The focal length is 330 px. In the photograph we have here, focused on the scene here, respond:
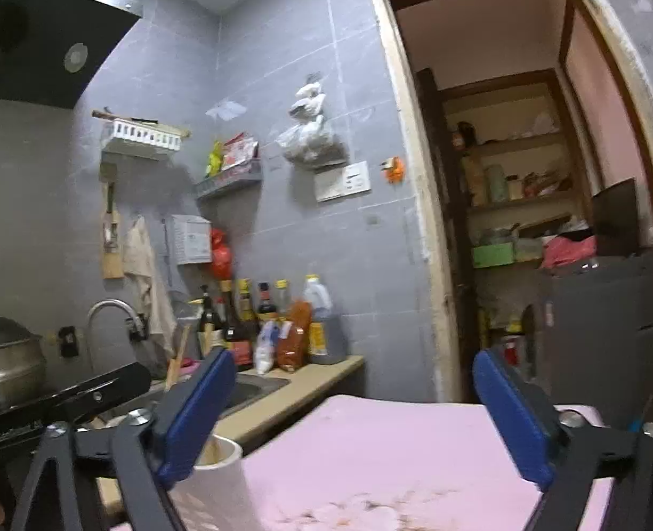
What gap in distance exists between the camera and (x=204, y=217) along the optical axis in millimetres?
1155

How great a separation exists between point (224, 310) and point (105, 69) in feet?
3.04

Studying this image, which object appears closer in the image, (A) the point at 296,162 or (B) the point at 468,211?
(A) the point at 296,162

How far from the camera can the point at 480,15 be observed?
1.40 metres

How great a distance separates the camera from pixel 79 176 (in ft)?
2.41

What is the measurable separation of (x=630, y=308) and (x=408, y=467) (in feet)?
3.57

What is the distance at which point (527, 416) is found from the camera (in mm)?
68

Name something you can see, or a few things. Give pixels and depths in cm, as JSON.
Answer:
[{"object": "holder", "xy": [227, 506], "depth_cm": 20.4}]

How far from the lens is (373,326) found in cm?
91.0

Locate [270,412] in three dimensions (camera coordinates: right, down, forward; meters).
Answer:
(-0.113, 0.288, 0.593)

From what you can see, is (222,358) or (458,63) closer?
(222,358)

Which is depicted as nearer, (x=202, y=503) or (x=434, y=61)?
(x=202, y=503)

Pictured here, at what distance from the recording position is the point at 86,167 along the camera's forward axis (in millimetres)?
752

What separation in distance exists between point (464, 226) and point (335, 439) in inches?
58.40

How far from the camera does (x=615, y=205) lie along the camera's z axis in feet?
3.13

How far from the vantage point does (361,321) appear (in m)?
0.93

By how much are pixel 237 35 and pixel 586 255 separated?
1.99 m

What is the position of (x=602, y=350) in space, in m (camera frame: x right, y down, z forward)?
(0.995, 0.320, 0.848)
